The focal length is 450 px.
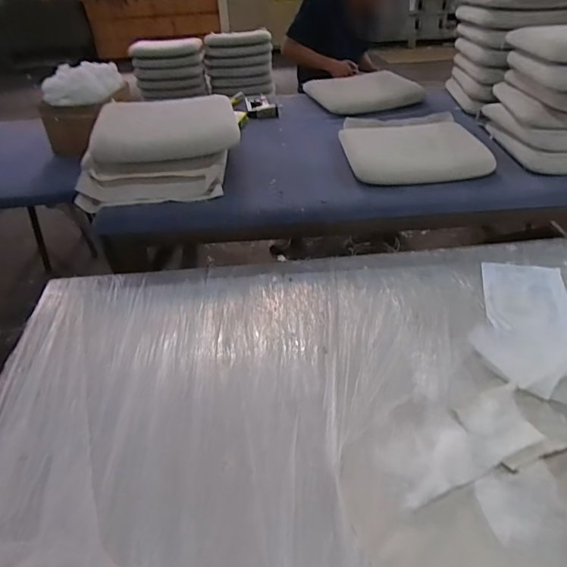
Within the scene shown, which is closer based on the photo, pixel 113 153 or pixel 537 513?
pixel 537 513

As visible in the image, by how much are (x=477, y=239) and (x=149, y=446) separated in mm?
2098

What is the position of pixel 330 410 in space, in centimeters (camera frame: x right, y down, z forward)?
(10.0, 26.8, 96.0)

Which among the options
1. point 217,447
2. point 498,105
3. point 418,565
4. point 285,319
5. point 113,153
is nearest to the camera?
point 418,565

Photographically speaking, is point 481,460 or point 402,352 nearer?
point 481,460

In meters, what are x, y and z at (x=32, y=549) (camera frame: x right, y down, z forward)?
(-0.422, 0.448, 0.764)

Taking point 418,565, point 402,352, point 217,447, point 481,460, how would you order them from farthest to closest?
point 402,352
point 217,447
point 481,460
point 418,565

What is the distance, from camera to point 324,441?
909 mm

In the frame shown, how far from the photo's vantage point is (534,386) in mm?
943

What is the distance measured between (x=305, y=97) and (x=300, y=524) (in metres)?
1.75

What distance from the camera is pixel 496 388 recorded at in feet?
3.15

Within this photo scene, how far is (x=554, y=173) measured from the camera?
4.668ft

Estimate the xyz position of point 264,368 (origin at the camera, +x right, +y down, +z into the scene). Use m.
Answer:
(-0.045, 0.198, 1.064)

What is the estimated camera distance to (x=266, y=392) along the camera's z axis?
3.311 feet

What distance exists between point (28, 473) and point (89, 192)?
0.80 m

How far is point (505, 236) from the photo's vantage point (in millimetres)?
2474

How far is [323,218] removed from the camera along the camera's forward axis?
4.327ft

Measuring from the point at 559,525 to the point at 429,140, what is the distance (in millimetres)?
1128

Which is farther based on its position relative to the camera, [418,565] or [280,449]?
[280,449]

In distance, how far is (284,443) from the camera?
91.5 centimetres

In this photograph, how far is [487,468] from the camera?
83.1 centimetres

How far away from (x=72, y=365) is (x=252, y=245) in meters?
1.50

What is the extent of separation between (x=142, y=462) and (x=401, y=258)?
2.953 feet
